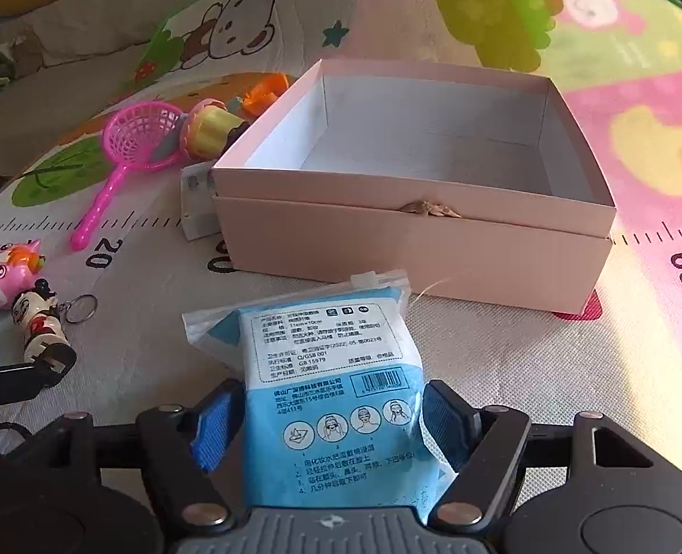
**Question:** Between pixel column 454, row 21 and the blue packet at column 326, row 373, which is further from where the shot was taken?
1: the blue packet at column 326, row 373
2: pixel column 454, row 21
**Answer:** 2

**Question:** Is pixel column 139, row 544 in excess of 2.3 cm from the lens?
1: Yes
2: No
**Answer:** 1

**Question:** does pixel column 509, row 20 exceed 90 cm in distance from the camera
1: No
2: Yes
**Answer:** 1

